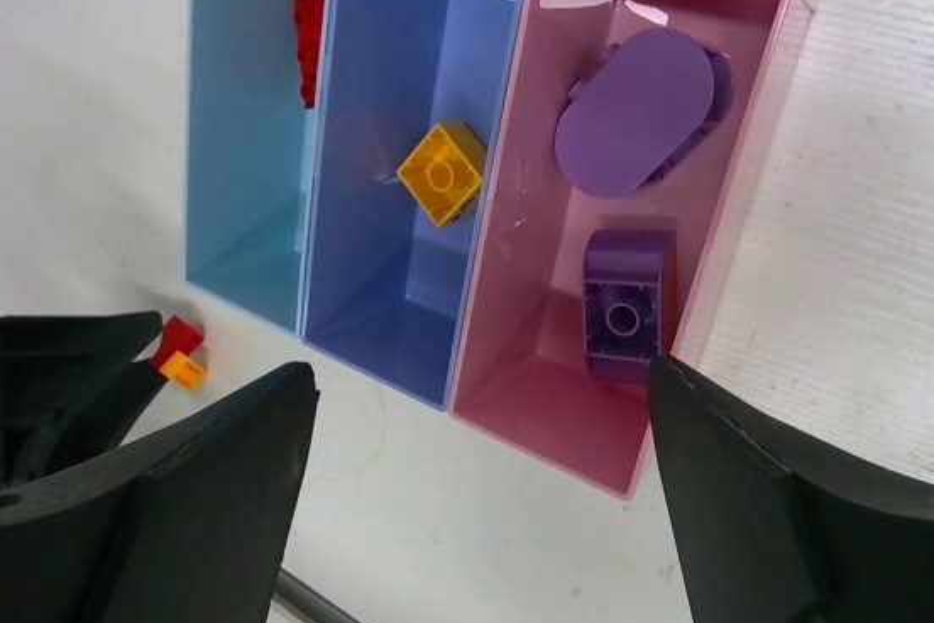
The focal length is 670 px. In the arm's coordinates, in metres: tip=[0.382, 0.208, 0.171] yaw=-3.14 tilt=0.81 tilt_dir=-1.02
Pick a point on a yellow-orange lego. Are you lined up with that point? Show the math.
Yellow-orange lego: pixel (442, 170)
Where the gripper would land, going straight down: (640, 279)
Gap right in the picture ≈ -0.087 m
Gap up in the picture ≈ 0.039 m
Picture right, in the arm's axes = (cos(yaw), sin(yaw)) = (cos(-3.14), sin(-3.14)) = (-1.000, -0.002)
Picture up, in the arm's axes = (-sin(yaw), cos(yaw)) = (0.002, -1.000)
Move = gap right × picture right + gap up × picture up = -0.087 × (-1.000, -0.002) + 0.039 × (0.002, -1.000) = (0.087, -0.039) m
Goal = tip + move = (0.382, 0.208) + (0.087, -0.039) = (0.469, 0.169) m
Distance to move = √(0.087² + (-0.039)²) = 0.095 m
Lined up (within 0.02 m)? 0.095 ≥ 0.02, so no
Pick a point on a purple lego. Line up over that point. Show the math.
Purple lego: pixel (626, 263)
Where the gripper would land, going straight down: (640, 279)
Gap right in the picture ≈ -0.007 m
Gap up in the picture ≈ 0.005 m
Picture right, in the arm's axes = (cos(yaw), sin(yaw)) = (cos(-3.14), sin(-3.14)) = (-1.000, -0.002)
Picture up, in the arm's axes = (-sin(yaw), cos(yaw)) = (0.002, -1.000)
Move = gap right × picture right + gap up × picture up = -0.007 × (-1.000, -0.002) + 0.005 × (0.002, -1.000) = (0.007, -0.005) m
Goal = tip + move = (0.382, 0.208) + (0.007, -0.005) = (0.389, 0.203) m
Distance to move = √(0.007² + (-0.005)²) = 0.009 m
Lined up before the move (within 0.02 m)? 0.009 < 0.02, so yes
